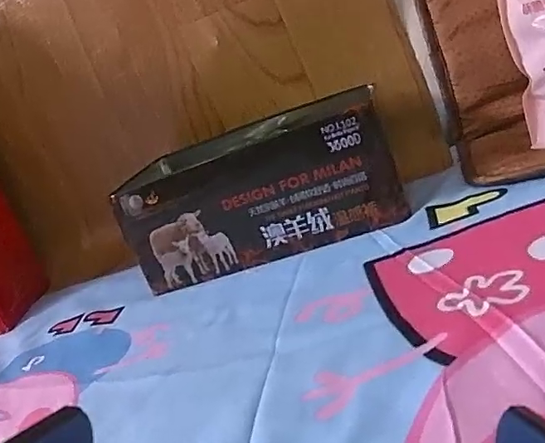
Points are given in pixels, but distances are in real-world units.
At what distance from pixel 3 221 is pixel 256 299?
13.03 inches

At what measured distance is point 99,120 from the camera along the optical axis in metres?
0.563

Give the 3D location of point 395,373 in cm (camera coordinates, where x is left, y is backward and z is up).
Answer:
(-5.0, -24.3, -6.2)

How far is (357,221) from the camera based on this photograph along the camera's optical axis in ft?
1.353

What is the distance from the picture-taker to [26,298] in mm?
573

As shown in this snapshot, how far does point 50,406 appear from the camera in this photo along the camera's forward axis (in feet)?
1.113

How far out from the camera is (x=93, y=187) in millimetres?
589

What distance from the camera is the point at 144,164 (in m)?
0.575

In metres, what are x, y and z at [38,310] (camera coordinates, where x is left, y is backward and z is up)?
(0.219, -0.545, -0.080)

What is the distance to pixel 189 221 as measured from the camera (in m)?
0.433

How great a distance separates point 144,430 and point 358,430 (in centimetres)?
11.3

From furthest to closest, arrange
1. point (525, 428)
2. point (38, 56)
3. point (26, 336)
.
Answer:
point (38, 56), point (26, 336), point (525, 428)

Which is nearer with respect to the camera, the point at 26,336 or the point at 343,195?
the point at 343,195

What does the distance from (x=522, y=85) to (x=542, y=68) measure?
75 millimetres

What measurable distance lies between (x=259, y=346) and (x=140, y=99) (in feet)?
1.030

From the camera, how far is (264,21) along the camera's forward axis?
1.656 ft

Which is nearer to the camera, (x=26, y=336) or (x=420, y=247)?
(x=420, y=247)

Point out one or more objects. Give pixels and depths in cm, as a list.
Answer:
- box (262, 221): 42.3 cm
